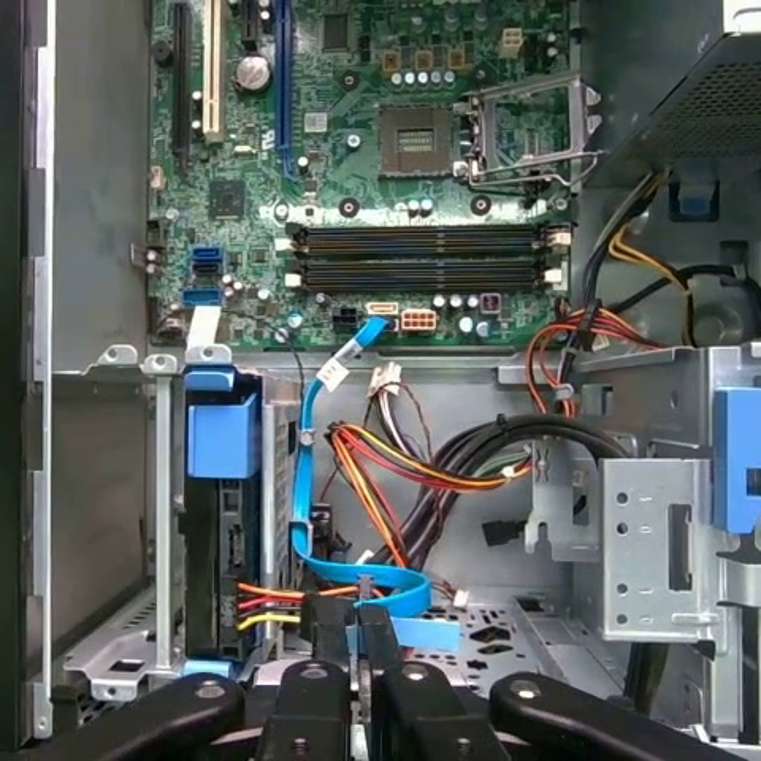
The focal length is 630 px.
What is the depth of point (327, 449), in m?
0.369
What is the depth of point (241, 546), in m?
0.230
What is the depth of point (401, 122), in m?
0.358
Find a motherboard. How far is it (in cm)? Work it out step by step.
Pixel: (360, 159)
Endpoints: (151, 175), (573, 175)
Size in pixels = 573 - 151 = 422 px
Real size ~ 23.8 cm
Depth = focal length * real size / size in pixels = 630 * 23.8 / 422 = 35.5 cm
